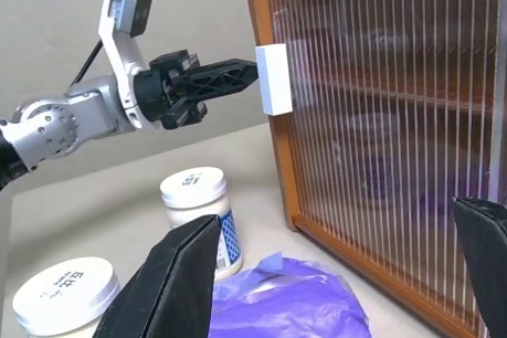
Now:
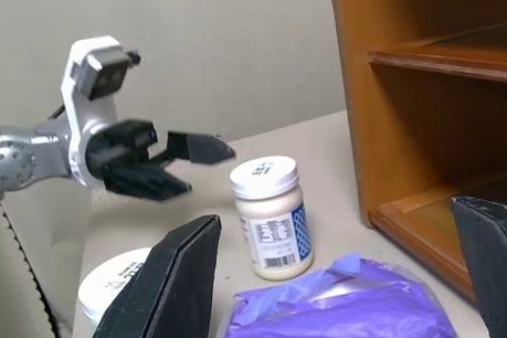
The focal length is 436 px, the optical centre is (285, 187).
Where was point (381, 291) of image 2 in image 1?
[302, 283]
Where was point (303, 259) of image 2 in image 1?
[233, 262]
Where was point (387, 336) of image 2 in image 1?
[307, 322]
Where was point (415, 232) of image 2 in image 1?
[333, 232]
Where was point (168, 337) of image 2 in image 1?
on the gripper
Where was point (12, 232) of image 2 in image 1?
out of view
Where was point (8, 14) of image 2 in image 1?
out of view
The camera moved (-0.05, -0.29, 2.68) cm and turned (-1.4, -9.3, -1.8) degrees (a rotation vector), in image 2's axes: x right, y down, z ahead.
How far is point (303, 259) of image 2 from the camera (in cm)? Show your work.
Same point in image 1: (233, 262)
Lens distortion: small
Corrected for the turn = (233, 262) rotated by (1.4, 9.3, 1.8) degrees = (302, 250)
Shift in y = 250 − 259 = -9 px, too small to triangulate
Depth by eye ≈ 36.7 cm
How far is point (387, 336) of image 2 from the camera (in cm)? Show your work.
Same point in image 1: (307, 322)
Lens distortion: small
Corrected for the turn = (307, 322) rotated by (1.4, 9.3, 1.8) degrees = (375, 315)
Shift in y = 315 − 336 = -21 px
Pixels from centre = 315 − 187 = 128 px
Depth = (focal length × move down − pixels from centre × move ahead) ÷ shift = (436 × (-0.29) − 128 × 2.68) ÷ (-21) = (-126.44 − 343.04) ÷ (-21) = -469.48 ÷ (-21) = 22.4 cm
